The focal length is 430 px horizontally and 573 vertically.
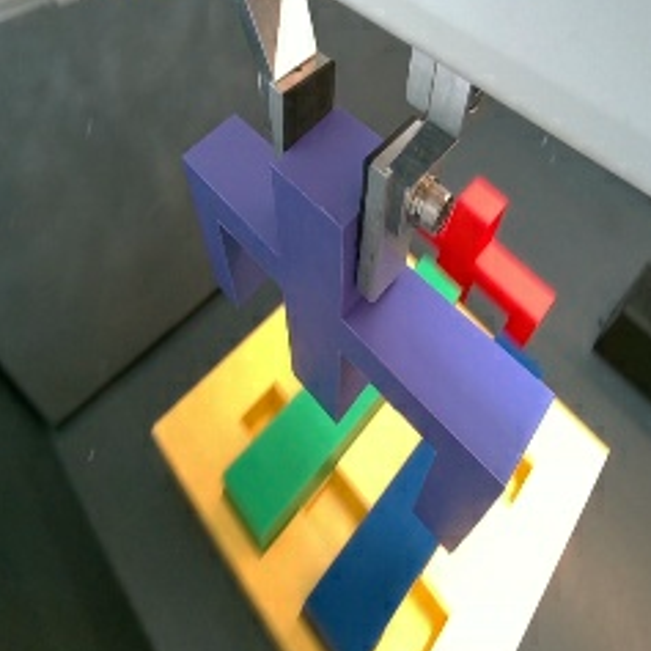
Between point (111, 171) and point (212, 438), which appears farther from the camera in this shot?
point (111, 171)

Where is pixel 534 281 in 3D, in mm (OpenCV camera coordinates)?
(172, -27, 360)

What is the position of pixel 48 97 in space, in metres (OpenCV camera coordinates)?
(-0.207, -0.128, 0.309)

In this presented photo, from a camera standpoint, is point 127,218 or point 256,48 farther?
point 127,218

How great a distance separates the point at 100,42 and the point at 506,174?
0.45 meters

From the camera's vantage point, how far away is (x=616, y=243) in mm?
491

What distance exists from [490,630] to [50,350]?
1.107ft

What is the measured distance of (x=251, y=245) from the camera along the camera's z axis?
17.3 cm

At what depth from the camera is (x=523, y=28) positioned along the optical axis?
6.2 centimetres

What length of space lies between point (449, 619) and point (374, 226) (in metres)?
0.21

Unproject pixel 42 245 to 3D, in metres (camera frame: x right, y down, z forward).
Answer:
(-0.213, -0.045, 0.314)

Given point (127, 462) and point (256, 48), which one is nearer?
point (256, 48)

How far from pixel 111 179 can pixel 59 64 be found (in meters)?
0.07

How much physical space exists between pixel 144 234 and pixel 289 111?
0.881 feet

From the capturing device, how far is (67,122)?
12.50 inches

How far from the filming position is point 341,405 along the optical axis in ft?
0.64

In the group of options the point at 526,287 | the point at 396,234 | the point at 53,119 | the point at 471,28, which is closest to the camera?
the point at 471,28

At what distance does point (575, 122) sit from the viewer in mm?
65

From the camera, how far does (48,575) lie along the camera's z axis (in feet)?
0.76

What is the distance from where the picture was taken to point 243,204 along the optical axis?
0.17m

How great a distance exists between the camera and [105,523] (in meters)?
0.31

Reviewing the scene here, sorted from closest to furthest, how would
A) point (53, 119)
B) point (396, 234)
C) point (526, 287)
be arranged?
point (396, 234) → point (53, 119) → point (526, 287)
